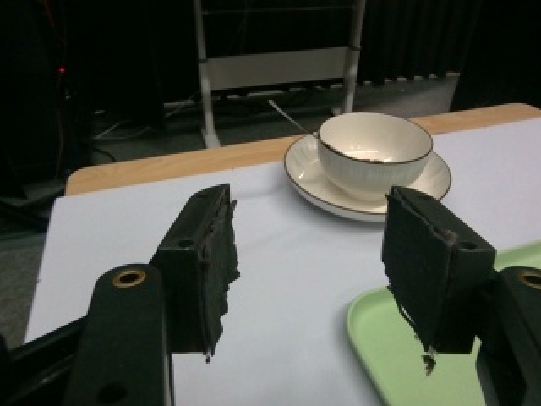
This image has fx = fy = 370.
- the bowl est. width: 4.4 inches
